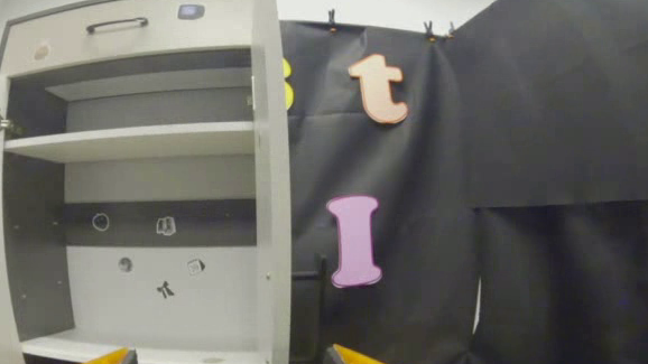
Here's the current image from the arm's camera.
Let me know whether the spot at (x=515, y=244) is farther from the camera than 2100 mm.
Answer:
no
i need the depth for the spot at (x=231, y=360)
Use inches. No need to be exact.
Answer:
23 in
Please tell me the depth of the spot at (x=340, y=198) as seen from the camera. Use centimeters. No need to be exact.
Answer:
111 cm
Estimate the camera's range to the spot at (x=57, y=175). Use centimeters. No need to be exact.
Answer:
69 cm
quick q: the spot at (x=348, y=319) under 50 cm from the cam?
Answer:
no
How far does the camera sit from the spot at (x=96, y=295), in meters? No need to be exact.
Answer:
0.74 m
